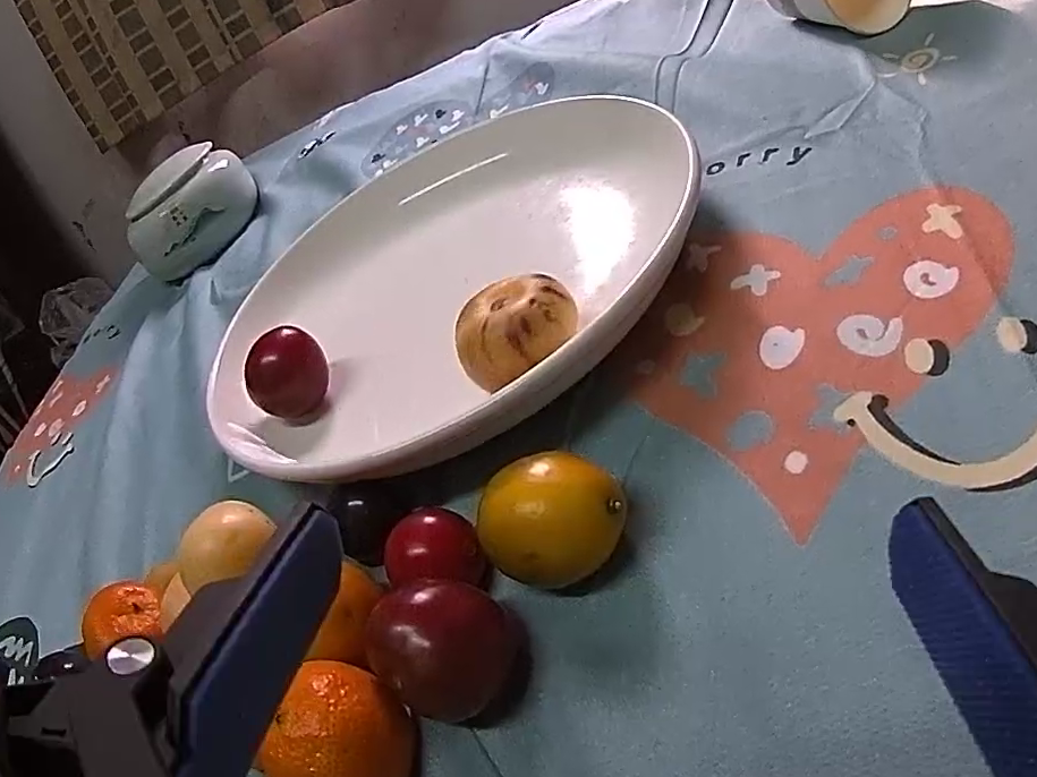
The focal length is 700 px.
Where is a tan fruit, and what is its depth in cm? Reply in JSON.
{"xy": [515, 330], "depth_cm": 23.1}
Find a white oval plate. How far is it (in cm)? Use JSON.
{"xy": [629, 164], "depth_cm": 33.4}
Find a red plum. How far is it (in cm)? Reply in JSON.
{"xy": [285, 369], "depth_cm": 27.7}
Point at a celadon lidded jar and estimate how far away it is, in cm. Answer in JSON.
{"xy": [189, 207], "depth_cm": 51.7}
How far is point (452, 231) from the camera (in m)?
0.374
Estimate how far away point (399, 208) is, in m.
0.399
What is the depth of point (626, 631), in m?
0.173
